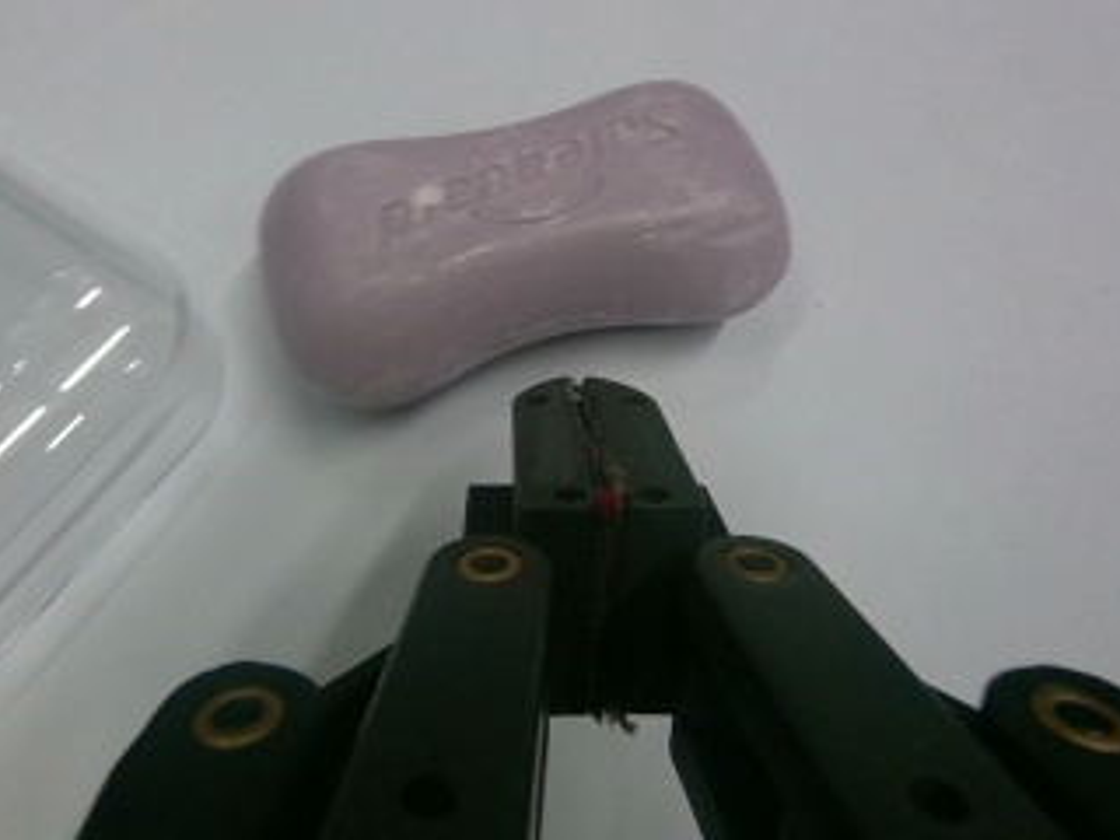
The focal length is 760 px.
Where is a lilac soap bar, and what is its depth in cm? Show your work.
Pixel: (460, 246)
Endpoints: (270, 300), (769, 173)
Span in pixels = sqrt((769 - 270)**2 + (300 - 173)**2) = 515 px
Actual span ~ 8.6 cm
Distance from the camera = focal length * actual span / span in pixels = 760 * 8.6 / 515 = 12.7 cm
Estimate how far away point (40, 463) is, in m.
0.135
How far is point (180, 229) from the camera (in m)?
0.159
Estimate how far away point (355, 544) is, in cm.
13.0
